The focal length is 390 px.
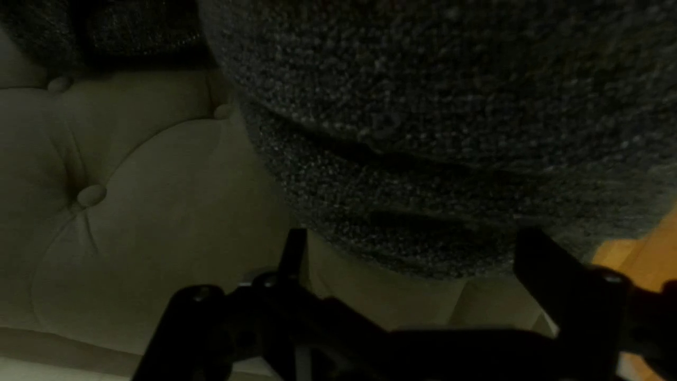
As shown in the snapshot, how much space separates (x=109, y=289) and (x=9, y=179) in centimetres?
11.7

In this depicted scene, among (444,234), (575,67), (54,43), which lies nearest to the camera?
(575,67)

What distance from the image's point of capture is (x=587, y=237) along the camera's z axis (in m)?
0.16

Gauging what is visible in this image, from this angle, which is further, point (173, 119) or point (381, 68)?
point (173, 119)

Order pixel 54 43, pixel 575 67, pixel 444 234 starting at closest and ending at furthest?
pixel 575 67 < pixel 444 234 < pixel 54 43

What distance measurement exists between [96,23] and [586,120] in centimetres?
35.1

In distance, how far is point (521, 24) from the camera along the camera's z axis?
10.1 cm

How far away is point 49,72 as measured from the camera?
0.35 meters

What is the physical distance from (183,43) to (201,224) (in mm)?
174

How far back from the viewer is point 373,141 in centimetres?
13.1

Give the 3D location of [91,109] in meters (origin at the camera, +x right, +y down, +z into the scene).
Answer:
(-0.208, -0.070, 0.324)

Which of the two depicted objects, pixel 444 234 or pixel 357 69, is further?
pixel 444 234

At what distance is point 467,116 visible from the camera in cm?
11.8

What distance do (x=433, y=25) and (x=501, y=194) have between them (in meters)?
0.06

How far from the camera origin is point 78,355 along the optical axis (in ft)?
1.03

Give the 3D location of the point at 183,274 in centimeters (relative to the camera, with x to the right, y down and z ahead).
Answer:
(-9.5, 4.9, 23.5)

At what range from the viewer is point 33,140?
29.6cm

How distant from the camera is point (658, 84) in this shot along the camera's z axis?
11.4cm

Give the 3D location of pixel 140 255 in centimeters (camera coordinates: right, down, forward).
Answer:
(-12.4, 3.9, 24.2)

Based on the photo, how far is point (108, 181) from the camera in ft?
0.96

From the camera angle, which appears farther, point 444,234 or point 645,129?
point 444,234

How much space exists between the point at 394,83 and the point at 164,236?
0.626ft

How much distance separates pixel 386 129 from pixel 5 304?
27.6 centimetres
